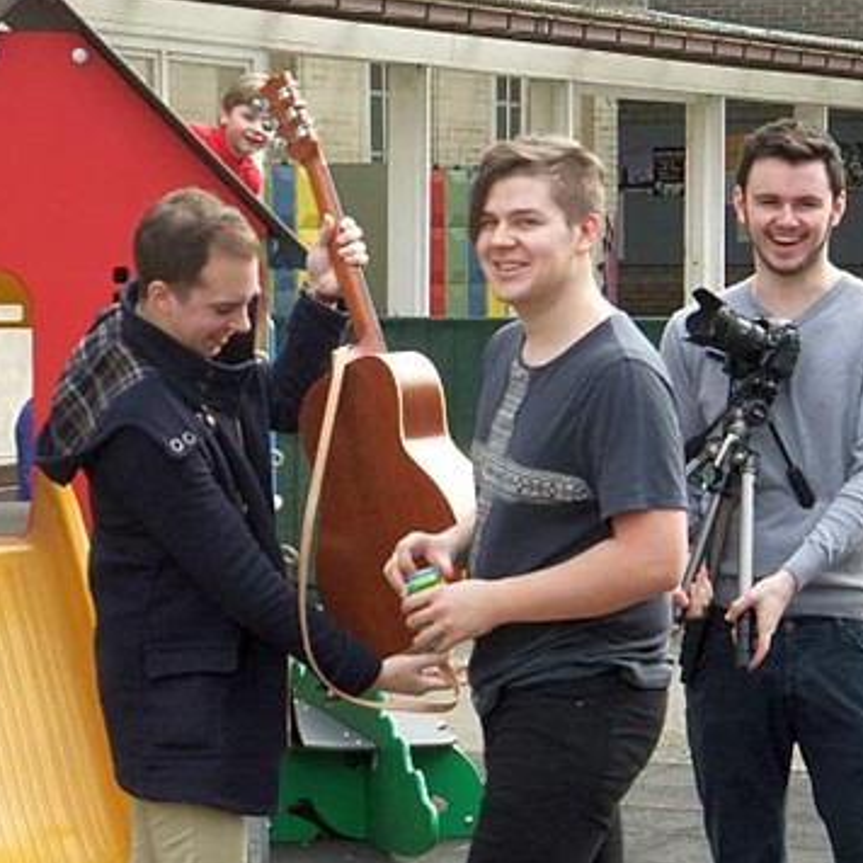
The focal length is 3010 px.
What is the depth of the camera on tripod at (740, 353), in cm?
544.1
